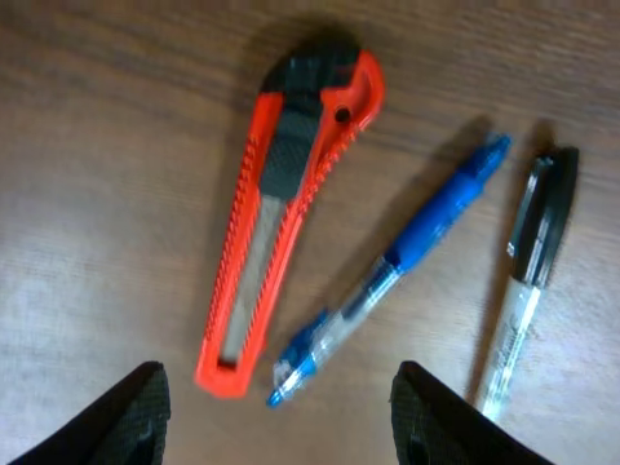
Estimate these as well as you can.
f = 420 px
**Question:** Q: distance between the point at 140,397 and the point at 258,217? Use mm. Return JSON.
**Answer:** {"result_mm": 86}

**Question:** How far away from the viewer does the point at 282,417 sit? Use mm. Return JSON.
**Answer:** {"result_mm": 203}

**Question:** what depth is the cutter near 287,212 at
Use mm. Return JSON.
**Answer:** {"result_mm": 147}

**Question:** How far does the point at 376,176 lie from the point of view of this shot? Use mm. Return JSON.
**Answer:** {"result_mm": 153}

**Question:** how far away is the cutter near 287,212 from the point at 98,72
Use mm. Return JSON.
**Answer:** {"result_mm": 78}

**Question:** The point at 176,332 vs the point at 270,57: is the first one farther from the camera? Return JSON.
**Answer:** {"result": true}

**Question:** Say how far the point at 176,332 is from the point at 270,57. Use mm. Return JSON.
**Answer:** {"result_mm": 118}

